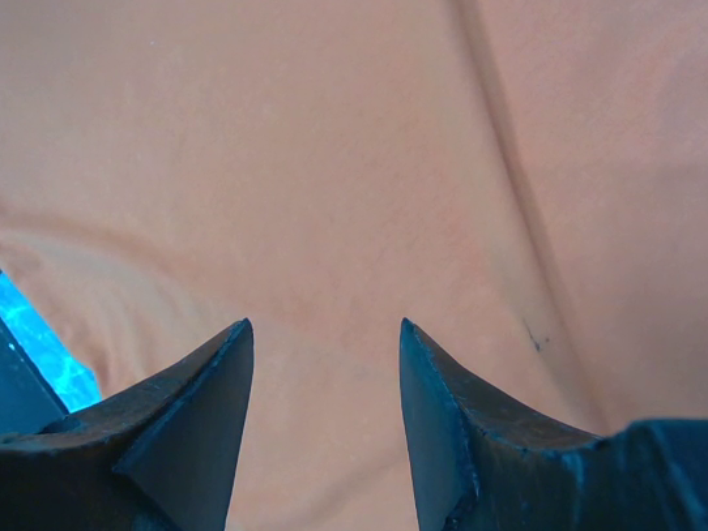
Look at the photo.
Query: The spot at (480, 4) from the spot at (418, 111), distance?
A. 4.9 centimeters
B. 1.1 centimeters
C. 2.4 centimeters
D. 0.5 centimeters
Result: A.
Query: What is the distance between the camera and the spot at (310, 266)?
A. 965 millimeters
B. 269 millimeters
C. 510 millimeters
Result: B.
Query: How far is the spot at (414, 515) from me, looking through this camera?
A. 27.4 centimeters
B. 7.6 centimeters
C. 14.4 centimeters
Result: A.
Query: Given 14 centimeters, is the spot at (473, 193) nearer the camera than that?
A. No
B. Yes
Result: A.
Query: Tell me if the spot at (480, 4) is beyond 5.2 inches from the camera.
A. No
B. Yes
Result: B.
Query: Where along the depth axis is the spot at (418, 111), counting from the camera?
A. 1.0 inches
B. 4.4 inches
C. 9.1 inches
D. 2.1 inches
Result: C.
